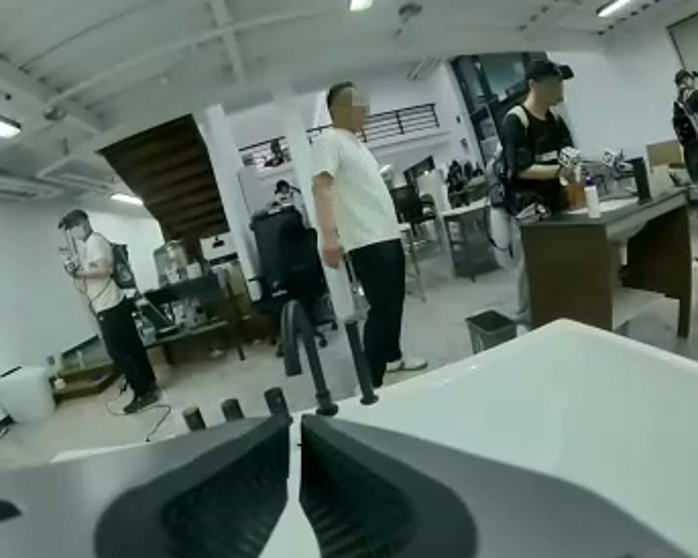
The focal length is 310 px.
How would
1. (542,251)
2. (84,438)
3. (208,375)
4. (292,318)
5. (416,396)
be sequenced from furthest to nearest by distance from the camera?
1. (208,375)
2. (84,438)
3. (542,251)
4. (416,396)
5. (292,318)

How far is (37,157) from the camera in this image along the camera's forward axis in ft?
7.99

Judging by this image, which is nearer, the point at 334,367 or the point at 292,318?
the point at 292,318

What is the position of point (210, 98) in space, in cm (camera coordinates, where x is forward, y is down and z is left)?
(277.4, -195.3, 143.2)

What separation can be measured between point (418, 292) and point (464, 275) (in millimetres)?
607

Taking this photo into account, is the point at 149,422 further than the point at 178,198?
No

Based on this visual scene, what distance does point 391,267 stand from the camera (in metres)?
1.60

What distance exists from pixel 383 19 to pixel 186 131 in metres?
2.71

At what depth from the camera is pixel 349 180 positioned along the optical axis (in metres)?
1.49

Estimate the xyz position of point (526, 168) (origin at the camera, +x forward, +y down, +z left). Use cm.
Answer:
(147.6, -55.8, -93.1)

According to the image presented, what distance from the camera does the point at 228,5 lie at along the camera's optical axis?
182.8cm

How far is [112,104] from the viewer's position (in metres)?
2.43

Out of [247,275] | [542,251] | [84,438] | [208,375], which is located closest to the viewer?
[542,251]

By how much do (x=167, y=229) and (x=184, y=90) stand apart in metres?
2.49

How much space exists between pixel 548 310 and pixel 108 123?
4.22m

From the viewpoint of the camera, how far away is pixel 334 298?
325.8 cm

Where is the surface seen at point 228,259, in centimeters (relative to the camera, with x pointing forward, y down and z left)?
(392.6, -25.8, 161.3)

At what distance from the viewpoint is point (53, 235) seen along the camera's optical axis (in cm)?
324.0

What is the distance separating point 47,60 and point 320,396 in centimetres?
308.6

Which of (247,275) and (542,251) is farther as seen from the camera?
(247,275)

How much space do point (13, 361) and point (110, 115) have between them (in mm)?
3082

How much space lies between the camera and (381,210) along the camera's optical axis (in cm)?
154.9

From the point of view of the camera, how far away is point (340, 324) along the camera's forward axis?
3098 millimetres
